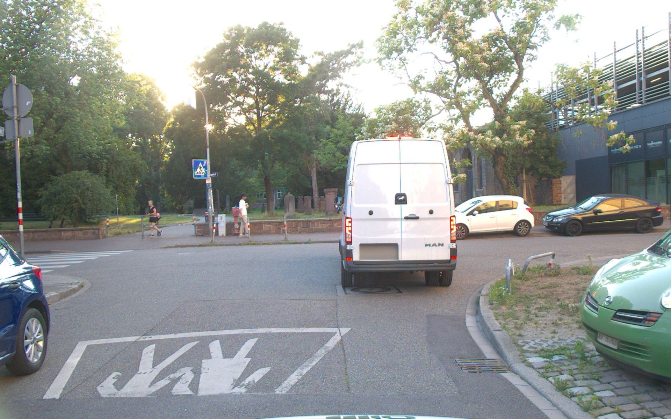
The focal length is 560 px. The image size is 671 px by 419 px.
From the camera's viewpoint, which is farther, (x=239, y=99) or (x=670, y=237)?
(x=239, y=99)

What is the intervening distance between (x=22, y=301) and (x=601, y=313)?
529cm

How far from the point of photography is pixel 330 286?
34.8 ft

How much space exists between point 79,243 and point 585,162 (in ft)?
99.9

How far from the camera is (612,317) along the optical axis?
482cm

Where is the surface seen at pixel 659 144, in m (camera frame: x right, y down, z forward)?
(16.47, -3.03, 29.19)

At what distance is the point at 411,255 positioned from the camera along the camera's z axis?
9.43m

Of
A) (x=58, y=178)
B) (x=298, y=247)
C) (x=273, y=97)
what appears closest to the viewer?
(x=298, y=247)

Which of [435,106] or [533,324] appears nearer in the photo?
[533,324]

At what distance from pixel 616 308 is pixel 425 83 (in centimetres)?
2175

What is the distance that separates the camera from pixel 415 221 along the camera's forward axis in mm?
9388

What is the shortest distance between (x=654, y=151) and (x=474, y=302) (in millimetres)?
25569

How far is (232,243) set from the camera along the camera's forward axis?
896 inches

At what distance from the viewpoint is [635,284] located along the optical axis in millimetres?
4782

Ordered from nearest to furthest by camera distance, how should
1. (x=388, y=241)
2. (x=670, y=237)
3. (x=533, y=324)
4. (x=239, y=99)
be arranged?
(x=670, y=237), (x=533, y=324), (x=388, y=241), (x=239, y=99)

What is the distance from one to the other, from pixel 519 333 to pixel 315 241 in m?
16.4

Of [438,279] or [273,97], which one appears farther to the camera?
[273,97]

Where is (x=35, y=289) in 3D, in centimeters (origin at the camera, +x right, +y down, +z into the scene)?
(-294, 77, 544)

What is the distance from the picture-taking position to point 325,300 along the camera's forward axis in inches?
361

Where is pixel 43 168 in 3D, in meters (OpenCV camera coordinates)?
(-15.78, -1.92, 29.90)

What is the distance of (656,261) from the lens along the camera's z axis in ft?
16.8

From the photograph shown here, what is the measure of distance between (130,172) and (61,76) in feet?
35.4

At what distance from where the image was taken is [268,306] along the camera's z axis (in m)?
8.58
